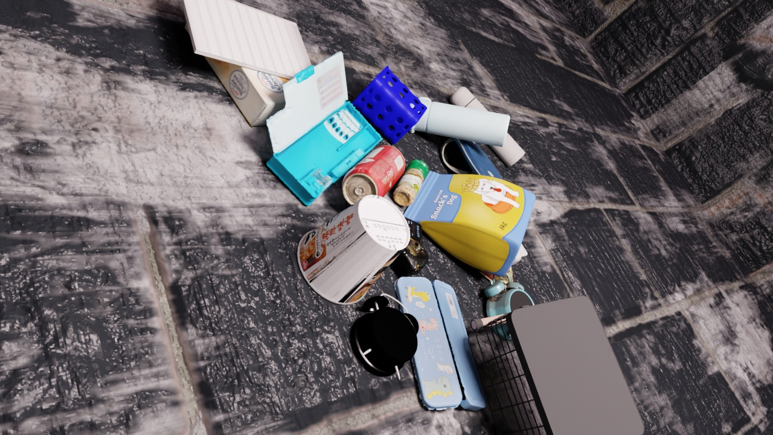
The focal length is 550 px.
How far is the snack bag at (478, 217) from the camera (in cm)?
100.5
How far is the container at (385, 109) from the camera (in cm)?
107.0
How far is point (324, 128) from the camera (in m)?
0.848
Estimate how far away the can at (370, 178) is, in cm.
90.2
